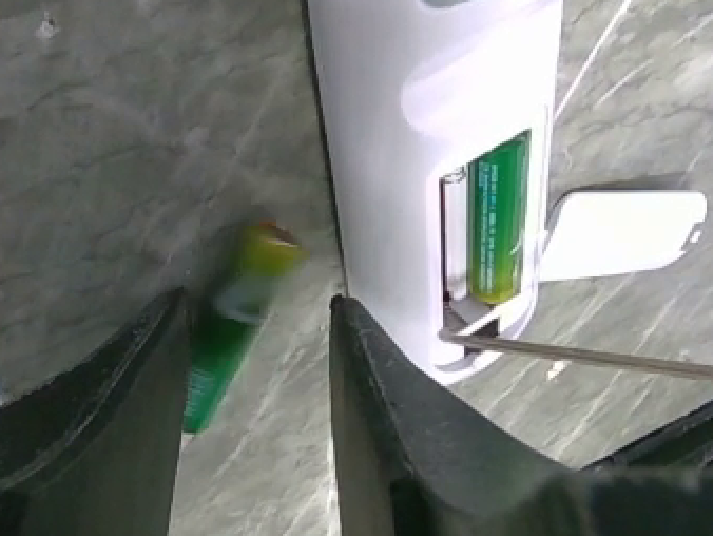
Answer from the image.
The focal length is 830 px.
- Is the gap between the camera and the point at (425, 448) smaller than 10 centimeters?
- Yes.
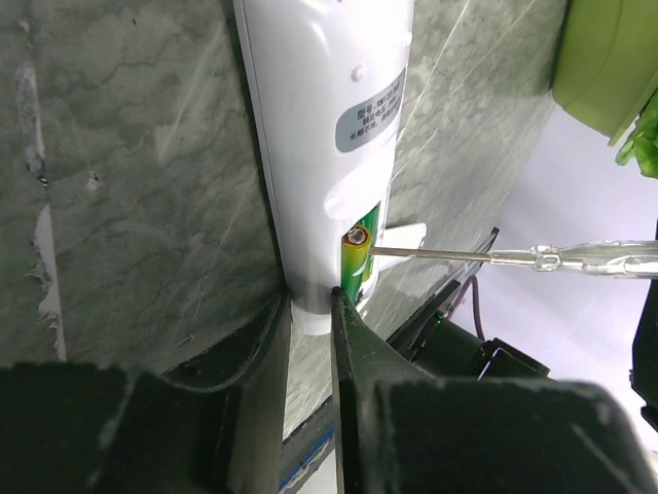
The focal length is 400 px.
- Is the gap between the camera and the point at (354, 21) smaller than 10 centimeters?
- Yes.
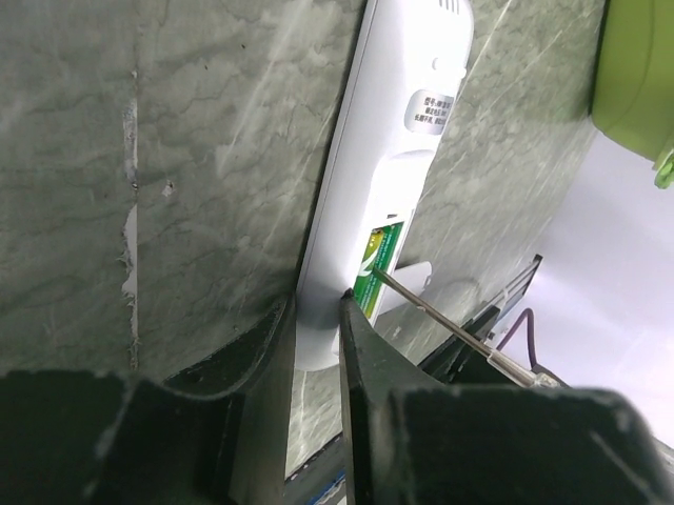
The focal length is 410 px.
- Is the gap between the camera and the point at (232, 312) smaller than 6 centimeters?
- No.
